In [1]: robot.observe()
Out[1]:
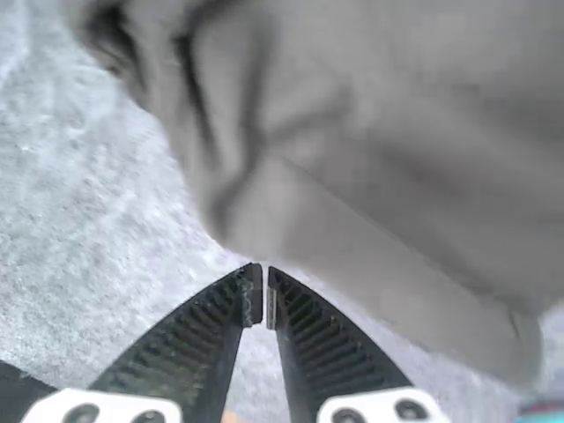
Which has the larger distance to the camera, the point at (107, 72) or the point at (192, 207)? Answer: The point at (192, 207)
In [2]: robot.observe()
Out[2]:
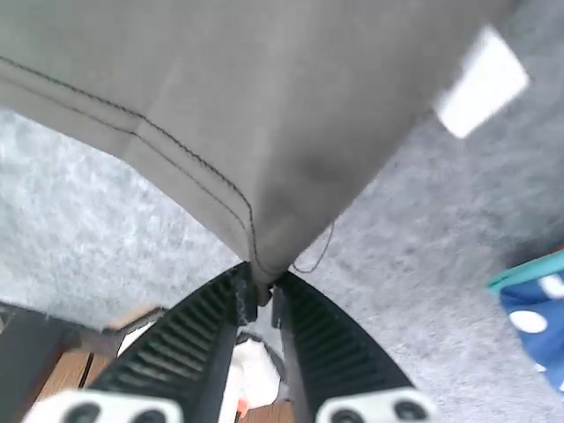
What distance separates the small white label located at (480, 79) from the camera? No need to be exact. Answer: 12cm
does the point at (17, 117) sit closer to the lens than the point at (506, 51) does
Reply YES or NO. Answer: NO
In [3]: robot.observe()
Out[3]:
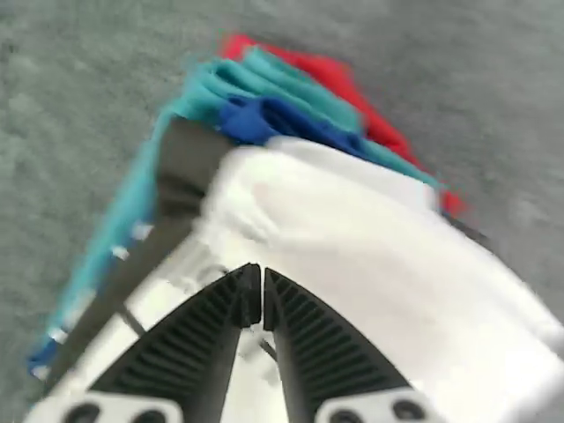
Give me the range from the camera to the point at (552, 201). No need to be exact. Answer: 26cm
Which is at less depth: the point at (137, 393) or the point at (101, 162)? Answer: The point at (137, 393)
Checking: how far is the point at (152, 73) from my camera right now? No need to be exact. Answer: 18cm
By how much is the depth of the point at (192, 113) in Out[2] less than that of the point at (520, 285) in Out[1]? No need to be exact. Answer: 3cm
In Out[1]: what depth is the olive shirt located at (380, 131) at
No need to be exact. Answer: 15cm
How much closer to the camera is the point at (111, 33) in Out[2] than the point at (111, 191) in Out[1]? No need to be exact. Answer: 4cm
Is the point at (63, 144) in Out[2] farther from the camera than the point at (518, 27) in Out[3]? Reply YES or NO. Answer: NO
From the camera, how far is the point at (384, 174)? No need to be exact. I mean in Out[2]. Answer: 15cm
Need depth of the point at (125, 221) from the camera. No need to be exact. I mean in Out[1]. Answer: 17cm
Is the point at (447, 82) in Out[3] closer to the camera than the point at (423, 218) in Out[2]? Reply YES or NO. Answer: NO
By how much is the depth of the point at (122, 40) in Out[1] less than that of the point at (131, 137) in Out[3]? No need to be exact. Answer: 5cm
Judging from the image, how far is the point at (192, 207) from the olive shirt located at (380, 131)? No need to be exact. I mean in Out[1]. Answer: 8cm
